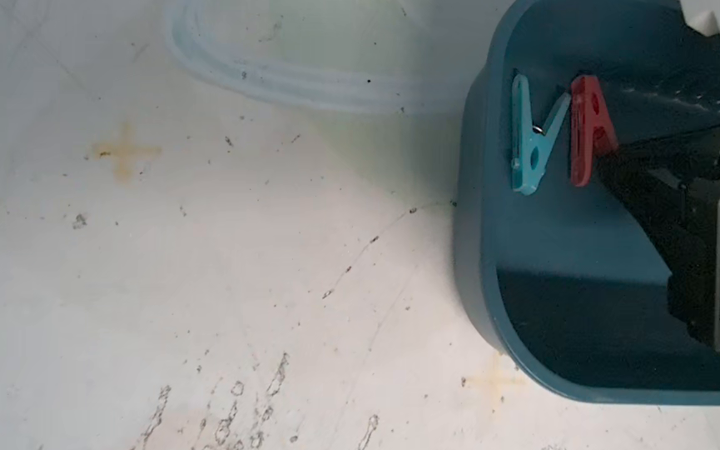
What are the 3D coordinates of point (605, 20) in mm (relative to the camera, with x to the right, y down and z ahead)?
(116, -90, 242)

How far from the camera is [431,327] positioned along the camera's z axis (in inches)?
10.36

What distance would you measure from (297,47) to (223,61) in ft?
0.11

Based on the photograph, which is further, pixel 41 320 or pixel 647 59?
pixel 647 59

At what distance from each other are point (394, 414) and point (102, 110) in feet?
0.56

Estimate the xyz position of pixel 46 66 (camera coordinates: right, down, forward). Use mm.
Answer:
(-121, -61, 247)

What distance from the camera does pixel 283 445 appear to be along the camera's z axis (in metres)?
0.25

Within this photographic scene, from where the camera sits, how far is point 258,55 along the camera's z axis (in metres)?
0.26

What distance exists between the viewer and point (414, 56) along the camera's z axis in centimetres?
27.3

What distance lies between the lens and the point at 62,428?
0.24 m

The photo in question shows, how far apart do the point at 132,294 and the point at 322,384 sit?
0.270 feet

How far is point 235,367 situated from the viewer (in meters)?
0.25

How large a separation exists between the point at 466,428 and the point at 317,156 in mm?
135

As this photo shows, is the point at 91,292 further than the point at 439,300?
No

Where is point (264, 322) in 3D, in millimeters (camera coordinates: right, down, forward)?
(-37, 37, 252)

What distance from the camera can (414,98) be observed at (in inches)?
10.67

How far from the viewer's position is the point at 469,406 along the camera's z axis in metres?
0.26

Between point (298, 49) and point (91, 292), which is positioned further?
point (298, 49)

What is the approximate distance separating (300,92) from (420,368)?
0.13m

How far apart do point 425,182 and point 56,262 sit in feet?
0.49

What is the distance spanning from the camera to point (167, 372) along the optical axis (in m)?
0.24
